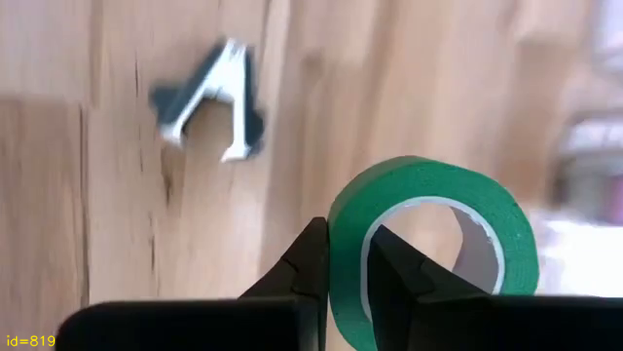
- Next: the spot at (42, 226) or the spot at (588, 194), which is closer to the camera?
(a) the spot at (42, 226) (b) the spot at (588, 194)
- (a)
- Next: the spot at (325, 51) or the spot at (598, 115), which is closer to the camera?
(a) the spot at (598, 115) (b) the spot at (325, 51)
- (b)
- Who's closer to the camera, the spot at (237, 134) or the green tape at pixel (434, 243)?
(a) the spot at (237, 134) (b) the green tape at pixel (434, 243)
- (a)
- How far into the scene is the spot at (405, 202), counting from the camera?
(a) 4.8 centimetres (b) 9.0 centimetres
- (b)
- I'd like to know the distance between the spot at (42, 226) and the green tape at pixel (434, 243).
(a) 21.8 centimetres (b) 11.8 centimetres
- (a)
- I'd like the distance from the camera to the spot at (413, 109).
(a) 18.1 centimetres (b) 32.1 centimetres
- (a)
